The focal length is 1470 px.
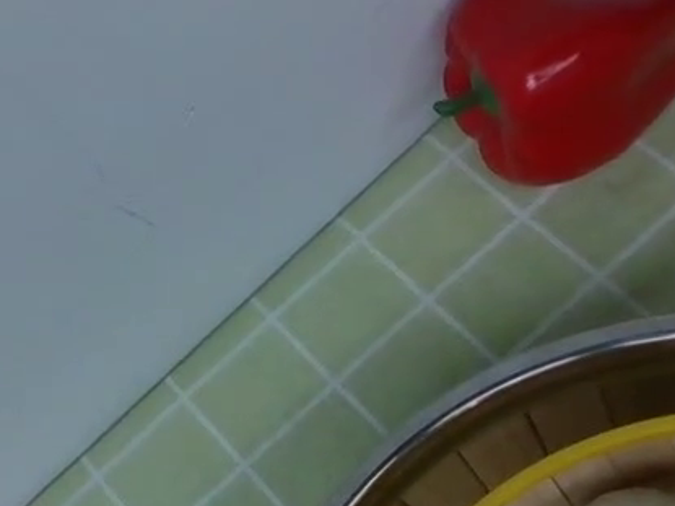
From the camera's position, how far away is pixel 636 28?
0.53 meters

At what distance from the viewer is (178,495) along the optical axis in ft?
1.84

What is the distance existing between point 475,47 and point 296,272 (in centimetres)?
11.7

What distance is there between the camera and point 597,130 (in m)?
0.53

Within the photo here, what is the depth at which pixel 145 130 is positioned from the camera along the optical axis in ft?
1.45

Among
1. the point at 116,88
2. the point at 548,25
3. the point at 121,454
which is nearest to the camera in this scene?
the point at 116,88

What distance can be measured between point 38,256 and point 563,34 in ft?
0.64

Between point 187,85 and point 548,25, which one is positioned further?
point 548,25

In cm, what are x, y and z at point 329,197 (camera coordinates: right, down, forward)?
(-0.3, -2.0, 54.6)

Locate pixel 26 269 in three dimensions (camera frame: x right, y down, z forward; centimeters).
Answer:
(-9.5, 0.5, 44.6)

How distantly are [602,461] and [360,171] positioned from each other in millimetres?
147

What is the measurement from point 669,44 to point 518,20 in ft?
0.17

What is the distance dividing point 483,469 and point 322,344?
0.397 ft

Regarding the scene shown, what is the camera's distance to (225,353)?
581 millimetres

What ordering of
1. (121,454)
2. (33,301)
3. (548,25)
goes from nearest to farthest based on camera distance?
(33,301) → (548,25) → (121,454)

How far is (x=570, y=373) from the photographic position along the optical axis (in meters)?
0.47

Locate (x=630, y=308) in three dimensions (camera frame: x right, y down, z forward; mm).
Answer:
(102, 20, 548)

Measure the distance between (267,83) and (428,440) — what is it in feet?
0.41

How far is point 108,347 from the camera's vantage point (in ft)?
1.66

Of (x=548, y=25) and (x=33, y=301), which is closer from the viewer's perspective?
(x=33, y=301)

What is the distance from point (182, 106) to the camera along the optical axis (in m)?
0.45

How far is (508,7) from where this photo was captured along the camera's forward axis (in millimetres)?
527
